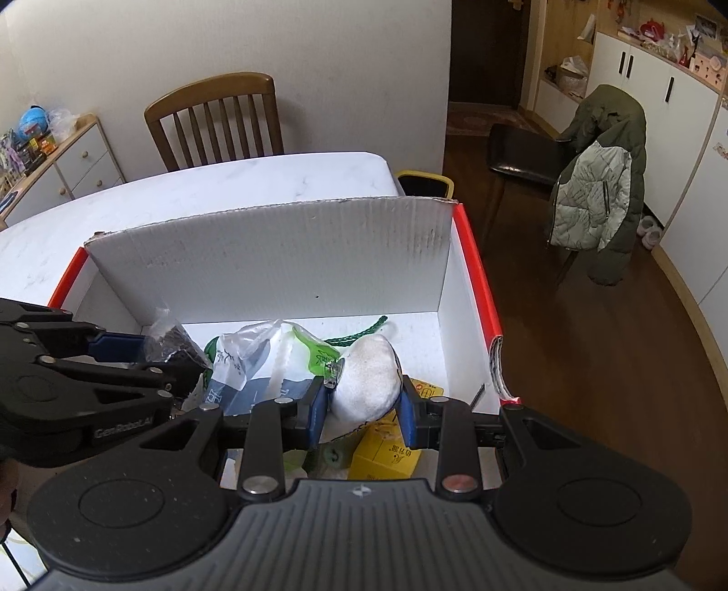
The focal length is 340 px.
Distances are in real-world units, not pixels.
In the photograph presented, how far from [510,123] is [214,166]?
2515 millimetres

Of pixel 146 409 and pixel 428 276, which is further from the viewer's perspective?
pixel 428 276

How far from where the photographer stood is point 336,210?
0.195m

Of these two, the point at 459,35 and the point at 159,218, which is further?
the point at 459,35

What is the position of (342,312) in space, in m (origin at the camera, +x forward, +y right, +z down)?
(0.267, -0.014, 0.007)

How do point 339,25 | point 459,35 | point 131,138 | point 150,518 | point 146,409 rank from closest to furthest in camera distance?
point 150,518, point 146,409, point 339,25, point 131,138, point 459,35

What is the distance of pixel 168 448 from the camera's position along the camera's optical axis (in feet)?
0.231

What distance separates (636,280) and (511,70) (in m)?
1.972

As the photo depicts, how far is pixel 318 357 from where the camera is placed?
6.09 inches

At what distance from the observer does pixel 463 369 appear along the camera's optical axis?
0.188 metres

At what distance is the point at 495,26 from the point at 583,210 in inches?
80.40

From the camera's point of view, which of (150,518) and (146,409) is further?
(146,409)

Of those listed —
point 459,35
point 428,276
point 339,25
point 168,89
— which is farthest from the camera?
point 459,35

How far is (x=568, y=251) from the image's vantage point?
4.349ft

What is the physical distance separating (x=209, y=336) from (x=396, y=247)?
17.2 cm

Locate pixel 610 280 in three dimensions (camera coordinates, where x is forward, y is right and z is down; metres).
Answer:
(0.897, 0.822, -0.077)

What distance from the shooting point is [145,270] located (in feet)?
0.735

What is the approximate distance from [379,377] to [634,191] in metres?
1.029

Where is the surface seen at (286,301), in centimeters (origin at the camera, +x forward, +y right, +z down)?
(25.7, -5.7, -0.2)

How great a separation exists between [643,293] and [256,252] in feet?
5.492

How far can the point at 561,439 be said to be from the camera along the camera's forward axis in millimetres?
69

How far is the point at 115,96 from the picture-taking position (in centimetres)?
81.3

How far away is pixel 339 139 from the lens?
110.6cm
